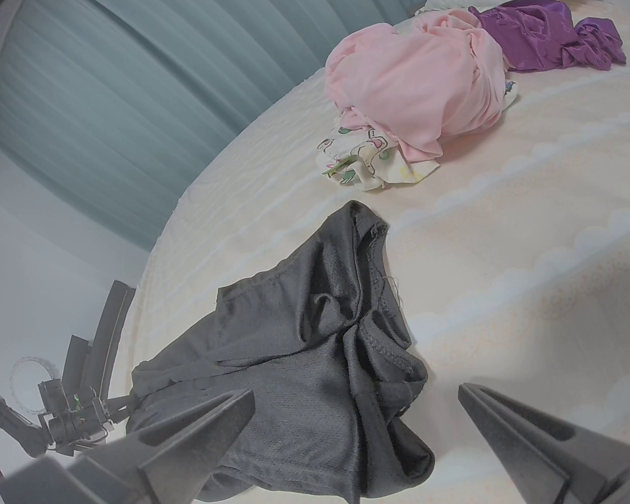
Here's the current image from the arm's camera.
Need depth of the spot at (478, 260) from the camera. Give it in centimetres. 11.0 cm.
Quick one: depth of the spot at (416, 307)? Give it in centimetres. 12.2 cm.
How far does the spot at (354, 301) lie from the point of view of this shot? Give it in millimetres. 137 mm.
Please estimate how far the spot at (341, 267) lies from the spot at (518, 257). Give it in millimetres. 111 mm.
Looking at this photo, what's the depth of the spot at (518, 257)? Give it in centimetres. 9.4 cm.
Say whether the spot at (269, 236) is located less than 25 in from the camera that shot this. Yes.
